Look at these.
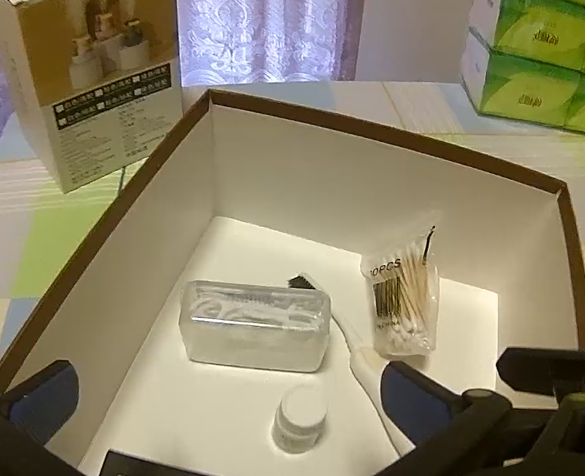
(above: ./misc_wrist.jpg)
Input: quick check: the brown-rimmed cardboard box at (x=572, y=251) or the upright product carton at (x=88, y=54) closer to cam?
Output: The brown-rimmed cardboard box.
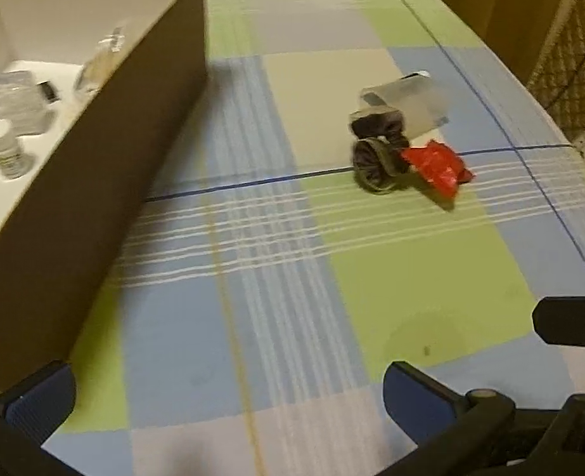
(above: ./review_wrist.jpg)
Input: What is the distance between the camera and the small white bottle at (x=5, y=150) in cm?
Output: 32.6 centimeters.
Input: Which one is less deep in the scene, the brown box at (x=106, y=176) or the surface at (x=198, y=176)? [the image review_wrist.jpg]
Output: The brown box at (x=106, y=176).
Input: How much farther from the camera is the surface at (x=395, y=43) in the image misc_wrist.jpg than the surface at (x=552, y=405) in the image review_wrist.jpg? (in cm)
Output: 91.6 centimeters.
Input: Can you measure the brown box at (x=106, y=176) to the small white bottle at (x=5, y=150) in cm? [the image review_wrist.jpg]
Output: 13.0 centimeters.
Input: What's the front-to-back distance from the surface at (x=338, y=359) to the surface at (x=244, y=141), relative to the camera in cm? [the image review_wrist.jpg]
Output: 10.8 centimeters.
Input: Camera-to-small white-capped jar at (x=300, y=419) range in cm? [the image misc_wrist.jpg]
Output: 23.1 centimeters.
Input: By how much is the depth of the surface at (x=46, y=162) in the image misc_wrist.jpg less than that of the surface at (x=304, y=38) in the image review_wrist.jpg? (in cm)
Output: 11.3 centimeters.
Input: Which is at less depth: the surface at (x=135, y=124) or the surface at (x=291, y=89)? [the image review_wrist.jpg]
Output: The surface at (x=135, y=124).
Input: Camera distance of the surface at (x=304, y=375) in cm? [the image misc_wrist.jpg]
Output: 29.8 centimeters.
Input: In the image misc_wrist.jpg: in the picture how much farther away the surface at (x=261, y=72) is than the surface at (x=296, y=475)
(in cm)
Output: 114.9 centimeters.
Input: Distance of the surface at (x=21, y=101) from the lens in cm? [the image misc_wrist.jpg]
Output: 36.2 centimeters.
